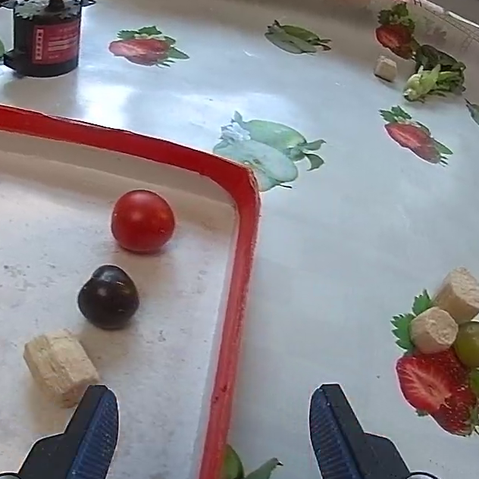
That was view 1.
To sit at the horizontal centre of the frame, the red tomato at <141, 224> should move right.
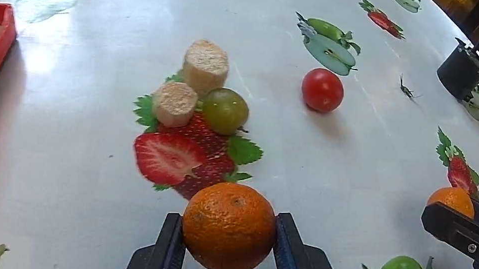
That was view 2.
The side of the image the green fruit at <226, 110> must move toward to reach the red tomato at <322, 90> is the right.
